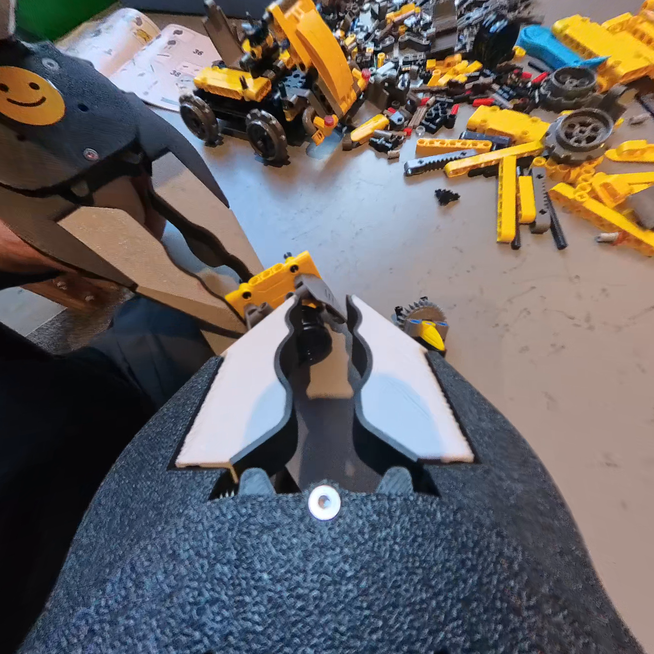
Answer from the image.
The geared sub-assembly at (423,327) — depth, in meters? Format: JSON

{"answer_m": 0.149}

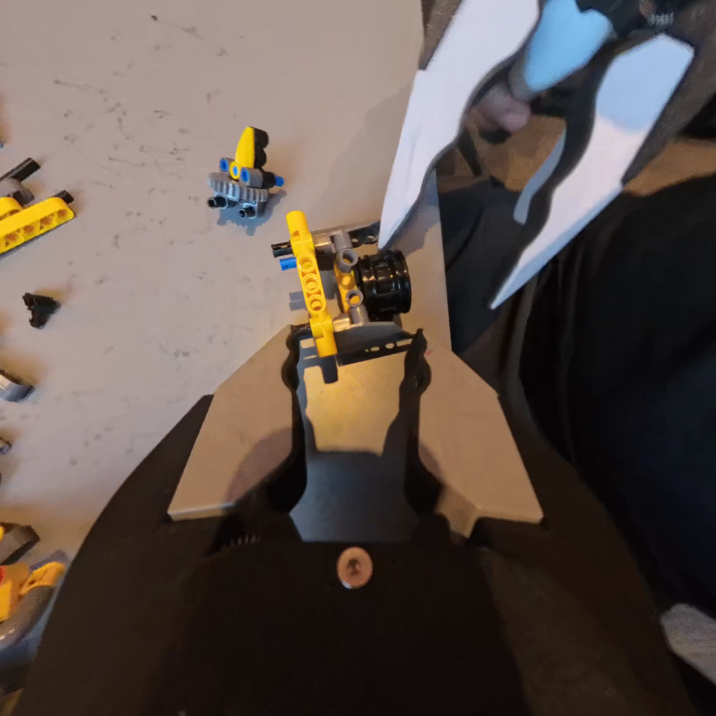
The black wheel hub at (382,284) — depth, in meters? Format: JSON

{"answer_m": 0.129}

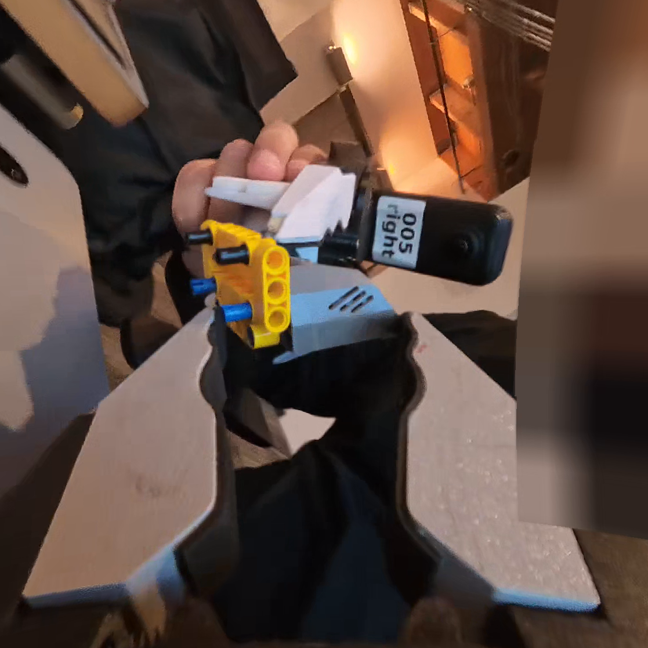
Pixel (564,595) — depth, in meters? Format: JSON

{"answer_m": 0.060}

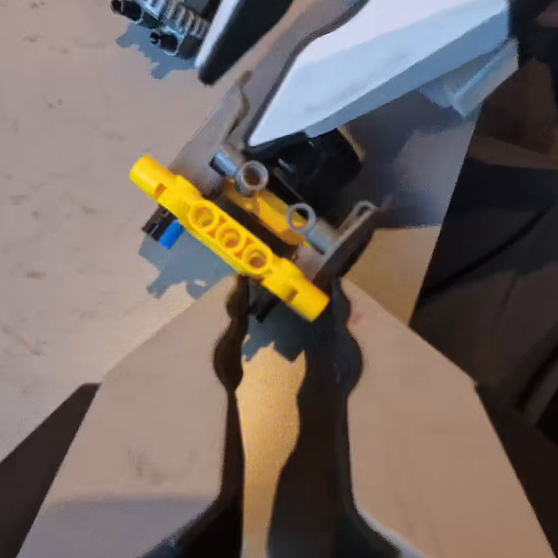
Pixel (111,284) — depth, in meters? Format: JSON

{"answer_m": 0.153}

